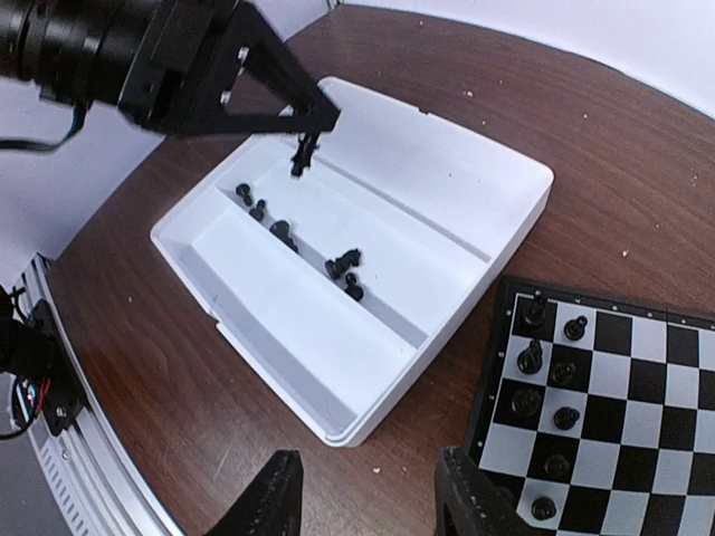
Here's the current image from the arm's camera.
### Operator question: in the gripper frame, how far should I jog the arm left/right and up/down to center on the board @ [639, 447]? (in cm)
18.5 centimeters right and 10.2 centimeters down

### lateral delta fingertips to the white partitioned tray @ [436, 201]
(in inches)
2.5 inches right

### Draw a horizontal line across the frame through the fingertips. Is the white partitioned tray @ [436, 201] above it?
yes

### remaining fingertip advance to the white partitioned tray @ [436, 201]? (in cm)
26.7 centimeters

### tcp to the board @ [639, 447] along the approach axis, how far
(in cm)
6.2 centimeters

